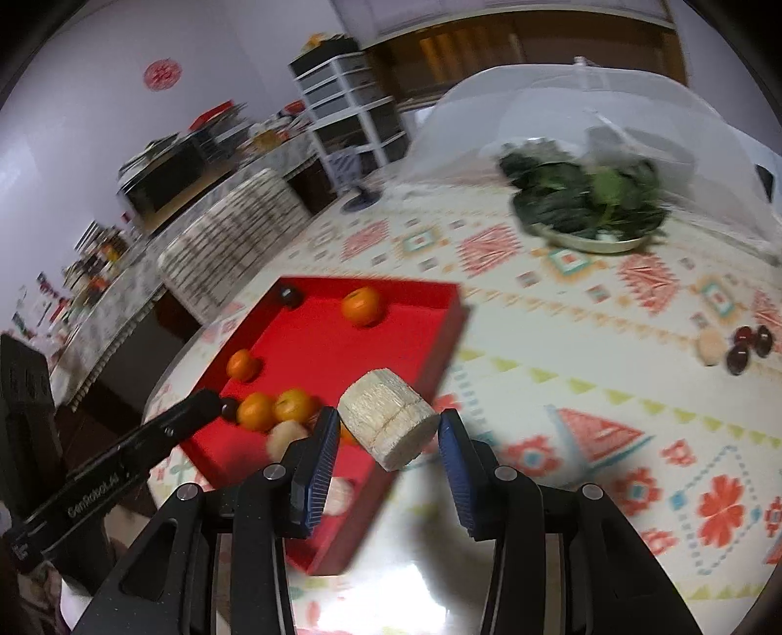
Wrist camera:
I need to know whether the orange near (362, 305) is too wide for fingers that open to 70mm. Is it? Yes or no?
Answer: No
Given the location of the orange near (362, 305), what camera-frame translation (left/right, up/down, forward/back) would bring the red tray near (308, 347) to it? [mm]
Answer: Right 58mm, up 39mm, back 29mm
